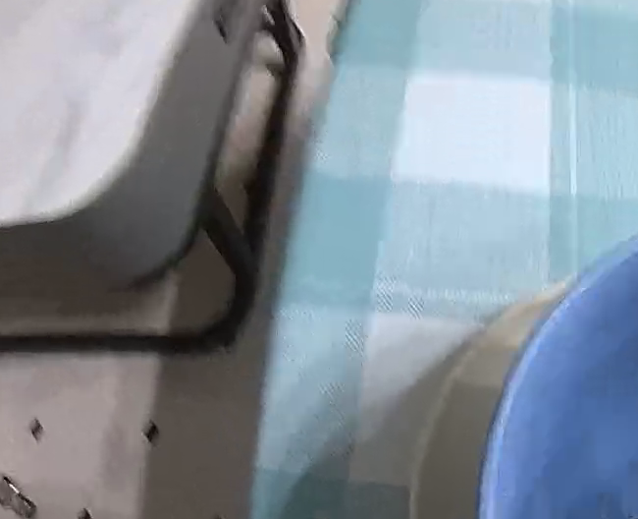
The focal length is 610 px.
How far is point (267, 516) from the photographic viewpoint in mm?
232

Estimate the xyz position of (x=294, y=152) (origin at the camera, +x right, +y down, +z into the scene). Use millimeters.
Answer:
(-39, -155, 872)

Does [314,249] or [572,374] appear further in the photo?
[314,249]

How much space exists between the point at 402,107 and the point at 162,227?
297mm

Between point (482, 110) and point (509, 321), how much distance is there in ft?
0.438

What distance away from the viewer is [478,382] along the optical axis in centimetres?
20.9

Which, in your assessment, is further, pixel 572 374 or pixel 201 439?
pixel 201 439

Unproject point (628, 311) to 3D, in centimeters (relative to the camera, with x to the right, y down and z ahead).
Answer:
(8.3, 1.2, 14.7)

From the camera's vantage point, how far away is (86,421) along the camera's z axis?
2.460 feet

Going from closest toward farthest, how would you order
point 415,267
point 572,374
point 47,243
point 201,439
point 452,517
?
point 572,374, point 452,517, point 415,267, point 47,243, point 201,439

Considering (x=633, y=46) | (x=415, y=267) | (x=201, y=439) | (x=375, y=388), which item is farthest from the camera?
(x=201, y=439)

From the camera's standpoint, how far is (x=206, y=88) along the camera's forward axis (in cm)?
59.9

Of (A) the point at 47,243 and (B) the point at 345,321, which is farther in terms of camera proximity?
(A) the point at 47,243

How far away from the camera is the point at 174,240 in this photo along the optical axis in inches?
22.31

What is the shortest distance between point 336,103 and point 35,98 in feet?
1.173

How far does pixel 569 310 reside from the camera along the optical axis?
0.435 ft

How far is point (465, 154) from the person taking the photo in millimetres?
295

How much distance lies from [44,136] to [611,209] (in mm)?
459

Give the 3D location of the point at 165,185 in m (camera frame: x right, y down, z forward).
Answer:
(-0.139, -0.069, 0.526)

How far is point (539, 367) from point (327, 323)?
143 mm

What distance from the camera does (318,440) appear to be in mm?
242

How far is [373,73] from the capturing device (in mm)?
331

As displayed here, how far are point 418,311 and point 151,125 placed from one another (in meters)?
0.321
